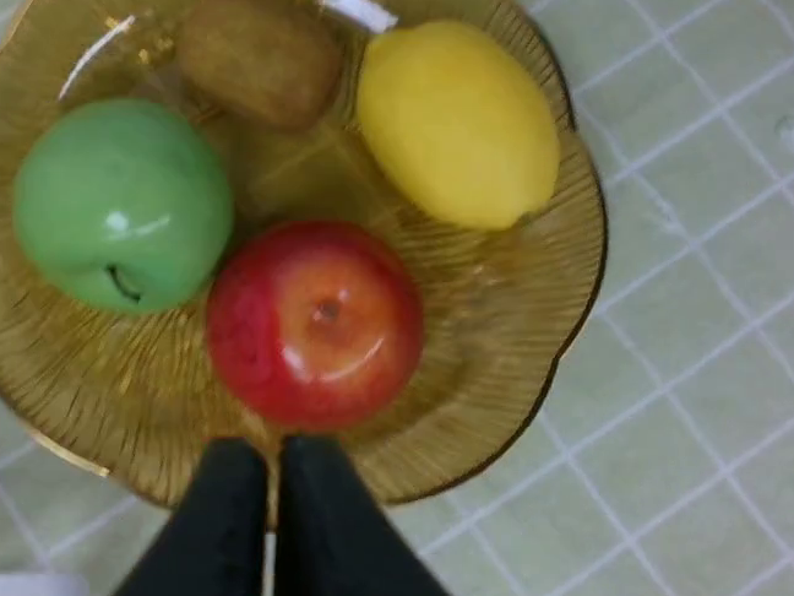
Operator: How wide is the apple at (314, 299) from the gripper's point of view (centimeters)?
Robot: 7.3 centimeters
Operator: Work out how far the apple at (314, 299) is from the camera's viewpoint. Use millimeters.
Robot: 371 millimeters
